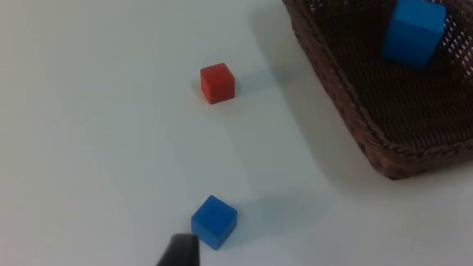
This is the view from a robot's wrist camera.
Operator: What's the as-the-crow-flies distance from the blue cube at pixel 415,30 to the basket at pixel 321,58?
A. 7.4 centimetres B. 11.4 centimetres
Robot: B
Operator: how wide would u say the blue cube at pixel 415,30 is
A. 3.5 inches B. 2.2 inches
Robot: B
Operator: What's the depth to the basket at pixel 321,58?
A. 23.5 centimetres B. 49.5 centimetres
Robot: B
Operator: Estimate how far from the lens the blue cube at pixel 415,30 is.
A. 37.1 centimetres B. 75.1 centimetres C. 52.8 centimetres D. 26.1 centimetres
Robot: C
